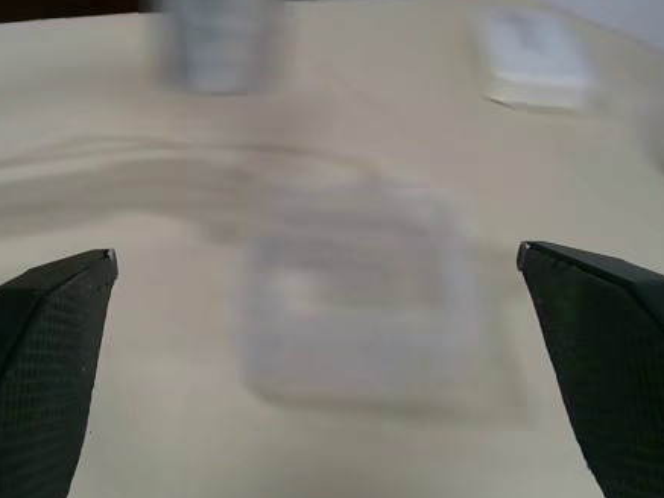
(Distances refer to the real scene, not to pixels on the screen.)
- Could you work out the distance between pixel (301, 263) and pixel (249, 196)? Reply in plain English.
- The distance from pixel (301, 263) to pixel (249, 196) is 7.4 centimeters.
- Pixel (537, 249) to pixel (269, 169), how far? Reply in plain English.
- Between pixel (537, 249) and pixel (269, 169), the distance is 32.3 centimeters.
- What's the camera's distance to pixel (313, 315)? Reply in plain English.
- Pixel (313, 315) has a depth from the camera of 30.0 centimeters.
